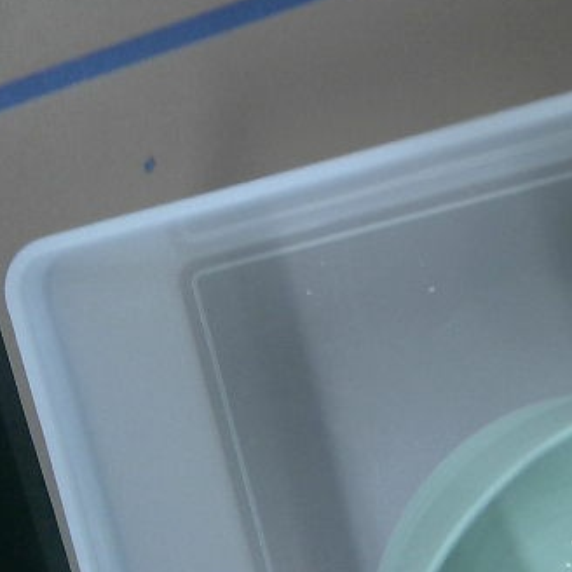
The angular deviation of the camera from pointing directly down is 13°.
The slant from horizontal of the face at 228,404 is 1°.
